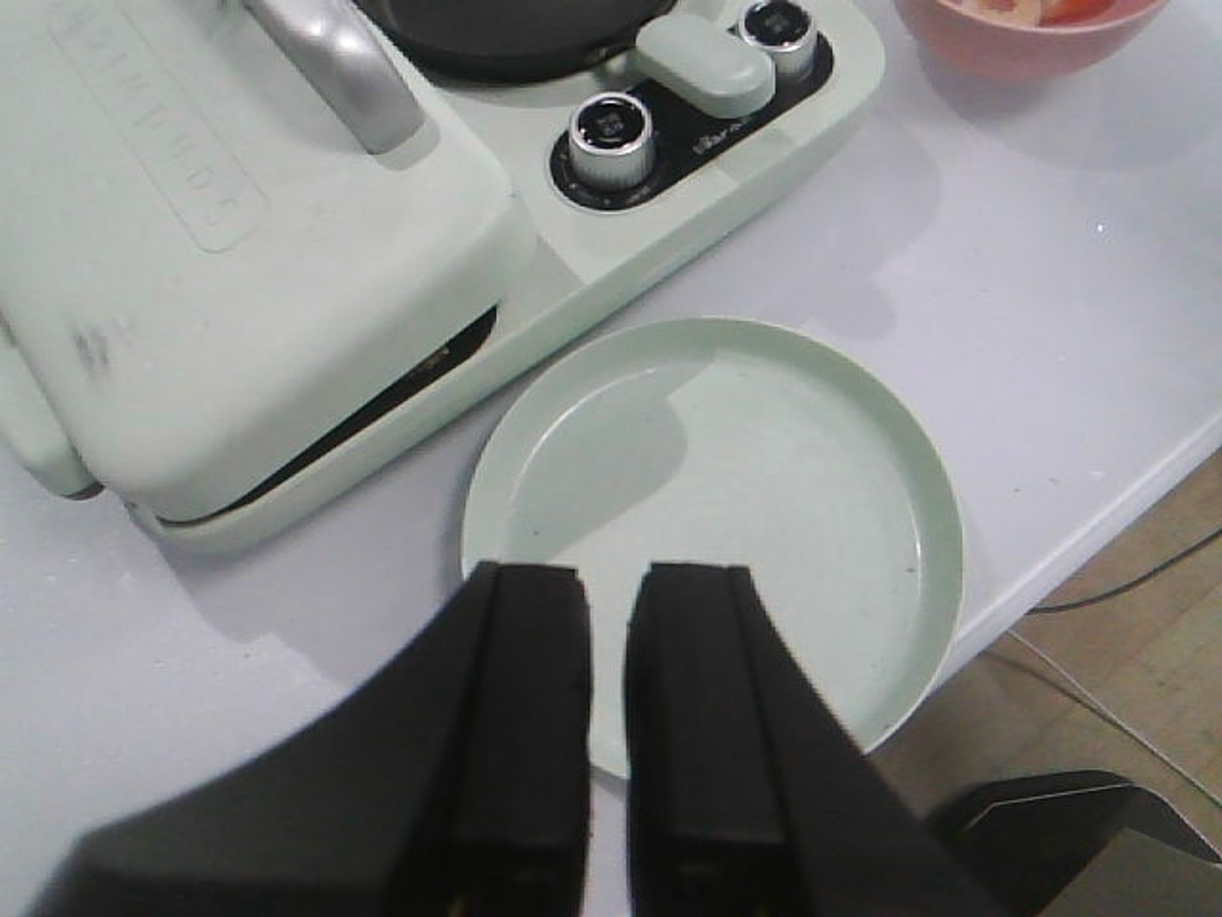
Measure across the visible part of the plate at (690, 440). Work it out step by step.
True size ≈ 18.5 cm
Opposite edges: (465, 566), (959, 516)
Apparent size = √((959 - 465)² + (566 - 516)²) = 497 px
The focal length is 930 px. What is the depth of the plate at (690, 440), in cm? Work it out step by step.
Distance from the camera = focal length × true size / apparent size = 930 × 18.5 / 497 = 34.6 cm
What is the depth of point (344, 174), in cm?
30.9
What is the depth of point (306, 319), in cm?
29.5
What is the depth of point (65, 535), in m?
0.383
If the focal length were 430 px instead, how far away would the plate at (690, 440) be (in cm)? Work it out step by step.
Distance from the camera = focal length × true size / apparent size = 430 × 18.5 / 497 = 16.0 cm
